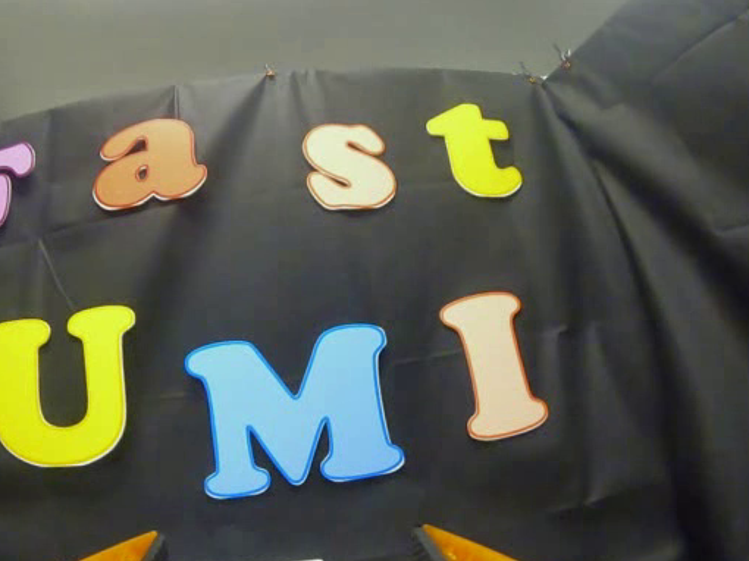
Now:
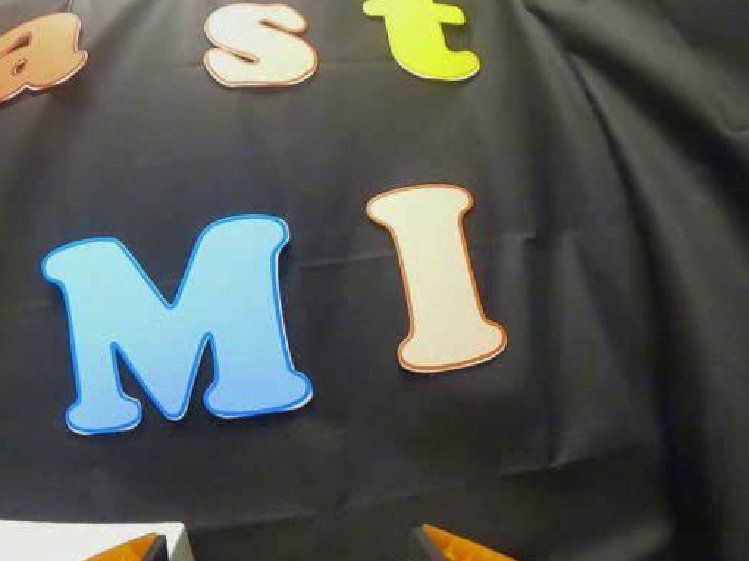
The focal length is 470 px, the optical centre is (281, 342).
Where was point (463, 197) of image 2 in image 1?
[513, 302]
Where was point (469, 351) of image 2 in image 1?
[520, 422]
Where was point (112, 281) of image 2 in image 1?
[247, 377]
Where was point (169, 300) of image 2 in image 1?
[294, 392]
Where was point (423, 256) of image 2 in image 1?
[485, 351]
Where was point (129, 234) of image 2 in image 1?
[258, 337]
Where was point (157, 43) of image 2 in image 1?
[263, 158]
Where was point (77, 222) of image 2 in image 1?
[210, 323]
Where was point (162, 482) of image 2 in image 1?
[283, 534]
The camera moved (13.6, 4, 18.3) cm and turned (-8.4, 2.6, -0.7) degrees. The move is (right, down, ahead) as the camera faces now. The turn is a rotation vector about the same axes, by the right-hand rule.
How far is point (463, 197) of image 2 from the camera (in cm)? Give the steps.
Same point in image 1: (513, 302)
Lens distortion: too large to triangulate
Estimated depth ~ 63.8 cm
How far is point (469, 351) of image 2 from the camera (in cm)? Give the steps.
Same point in image 1: (520, 422)
Lens distortion: too large to triangulate
Estimated depth ~ 62.8 cm
